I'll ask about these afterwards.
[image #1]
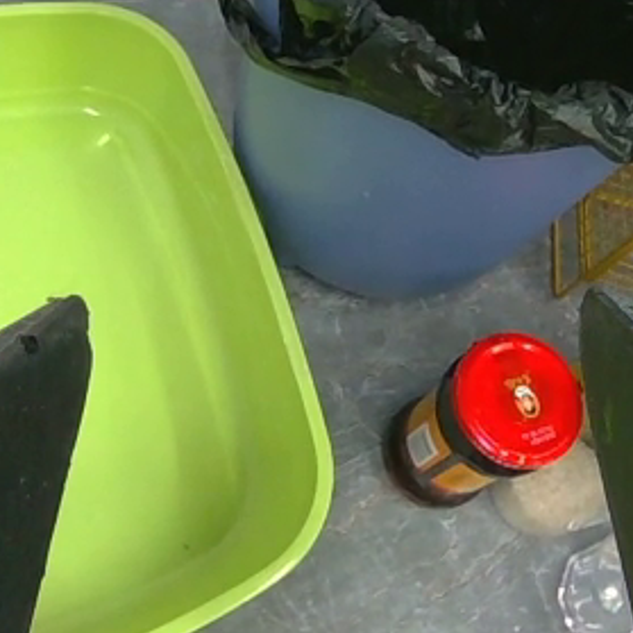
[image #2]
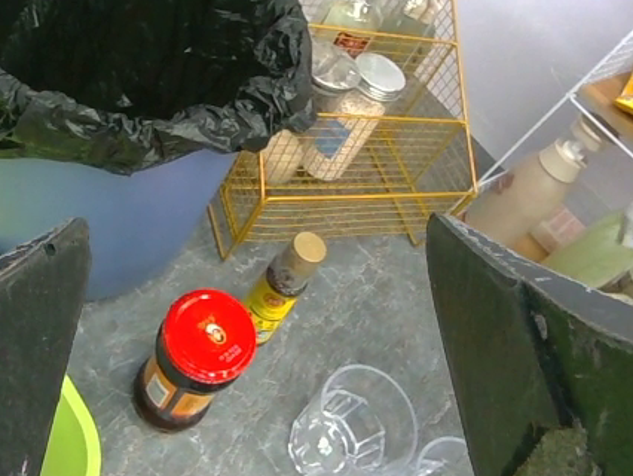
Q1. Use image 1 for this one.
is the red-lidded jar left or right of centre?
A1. right

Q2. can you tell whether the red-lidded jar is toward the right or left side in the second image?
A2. left

